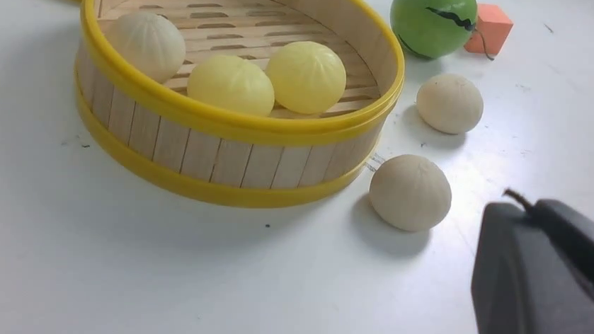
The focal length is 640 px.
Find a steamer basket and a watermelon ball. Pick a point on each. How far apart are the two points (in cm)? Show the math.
Steamer basket: pixel (247, 2), depth ≈ 53.0 cm
Watermelon ball: pixel (432, 6), depth ≈ 54.2 cm
Difference across the image ≈ 15.7 cm
Depth difference = 54.2 − 53.0 = 1.2 cm
Straight-line distance = √(difference across the image² + depth difference²) = √(15.7² + 1.2²) = 15.7 cm
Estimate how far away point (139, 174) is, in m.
0.385
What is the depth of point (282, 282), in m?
0.350
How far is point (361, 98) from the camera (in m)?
0.463
